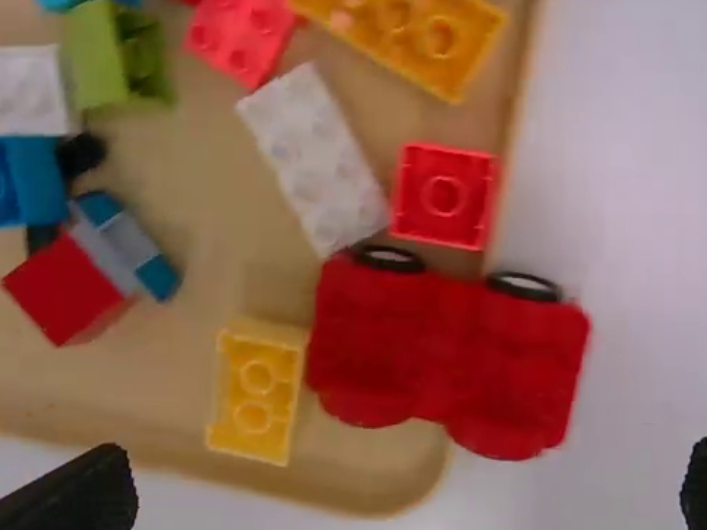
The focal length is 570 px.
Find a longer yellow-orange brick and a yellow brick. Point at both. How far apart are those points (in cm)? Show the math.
Longer yellow-orange brick: pixel (395, 9), depth ≈ 18.1 cm
Yellow brick: pixel (256, 400), depth ≈ 21.2 cm
Difference in the image plane ≈ 14.2 cm
Depth difference = 21.2 - 18.1 = 3.1 cm
Total distance = √(difference in the image plane² + depth difference²) = √(14.2² + 3.1²) = 14.5 cm
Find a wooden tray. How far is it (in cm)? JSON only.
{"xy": [192, 472], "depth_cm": 23.8}
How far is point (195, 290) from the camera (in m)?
0.231
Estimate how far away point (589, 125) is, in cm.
20.4
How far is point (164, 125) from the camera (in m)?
0.220
